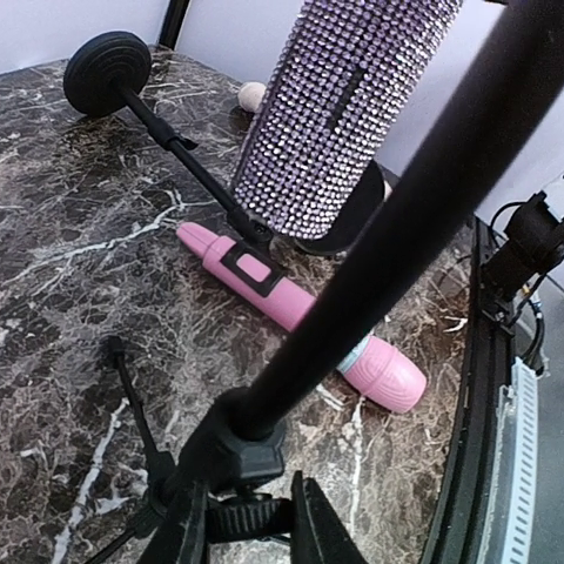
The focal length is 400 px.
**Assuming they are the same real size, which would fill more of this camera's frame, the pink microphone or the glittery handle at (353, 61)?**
the glittery handle

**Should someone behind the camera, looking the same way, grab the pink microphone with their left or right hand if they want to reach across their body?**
left

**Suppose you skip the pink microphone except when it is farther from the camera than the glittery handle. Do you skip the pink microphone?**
no

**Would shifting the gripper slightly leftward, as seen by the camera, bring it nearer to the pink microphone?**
no

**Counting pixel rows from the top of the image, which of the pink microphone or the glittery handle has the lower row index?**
the glittery handle

